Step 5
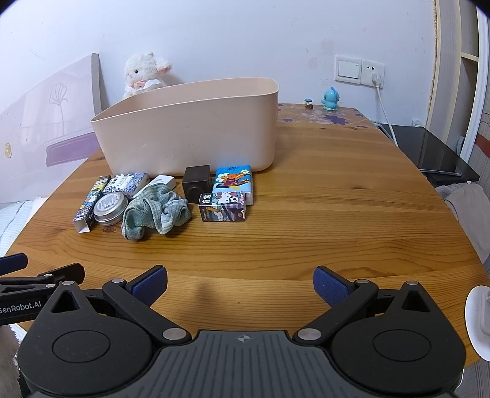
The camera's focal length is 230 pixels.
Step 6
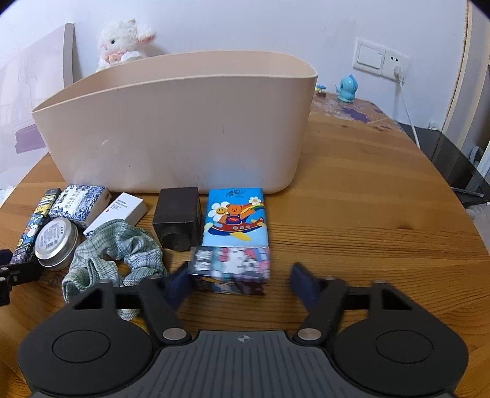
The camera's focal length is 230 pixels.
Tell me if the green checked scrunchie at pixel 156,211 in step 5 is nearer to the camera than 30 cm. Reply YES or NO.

YES

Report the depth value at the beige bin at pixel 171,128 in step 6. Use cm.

~15.6 cm

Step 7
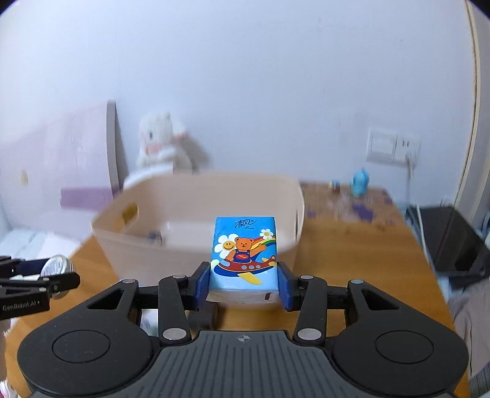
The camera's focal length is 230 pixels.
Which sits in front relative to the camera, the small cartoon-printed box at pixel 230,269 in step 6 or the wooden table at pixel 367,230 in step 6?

The small cartoon-printed box

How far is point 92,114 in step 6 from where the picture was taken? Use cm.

~14.0 cm

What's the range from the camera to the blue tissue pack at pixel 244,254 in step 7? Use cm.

~13.3 cm

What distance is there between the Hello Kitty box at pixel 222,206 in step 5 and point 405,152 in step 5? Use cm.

~49.9 cm

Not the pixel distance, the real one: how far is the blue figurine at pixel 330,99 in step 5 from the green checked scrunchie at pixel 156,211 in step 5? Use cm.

~57.8 cm

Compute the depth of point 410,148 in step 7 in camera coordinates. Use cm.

~50.6 cm

